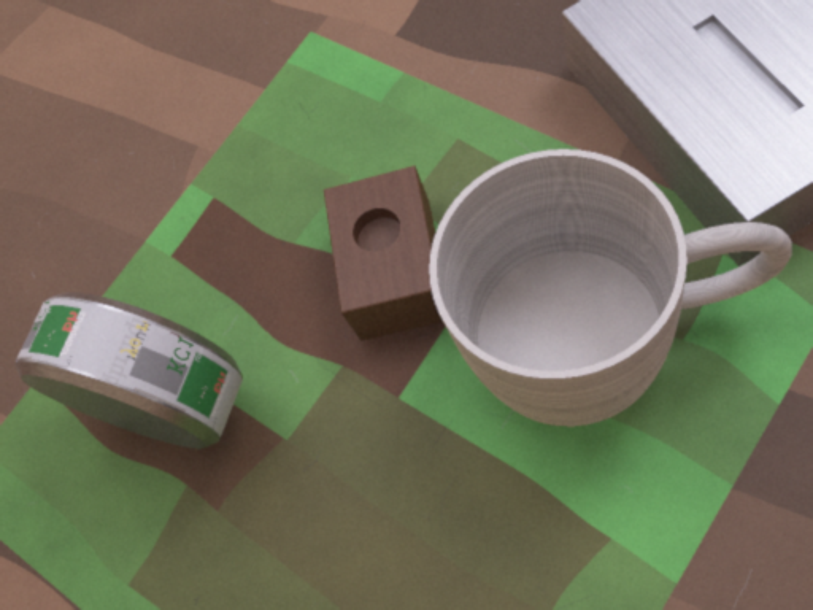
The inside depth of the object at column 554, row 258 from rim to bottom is 0.07 meters.
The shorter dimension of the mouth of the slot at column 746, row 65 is 0.01 meters.
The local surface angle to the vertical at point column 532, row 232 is 6 degrees.
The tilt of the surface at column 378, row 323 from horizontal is 90 degrees.
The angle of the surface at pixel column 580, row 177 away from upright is 1 degree.
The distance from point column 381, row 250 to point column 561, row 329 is 0.08 meters.
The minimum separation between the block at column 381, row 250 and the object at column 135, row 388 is 0.05 meters.
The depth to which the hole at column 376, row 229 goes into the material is 0.01 meters.
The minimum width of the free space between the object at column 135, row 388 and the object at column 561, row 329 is 0.09 meters.
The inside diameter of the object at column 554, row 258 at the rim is 0.08 meters.
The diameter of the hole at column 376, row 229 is 0.02 meters.
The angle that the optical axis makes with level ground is 63 degrees.
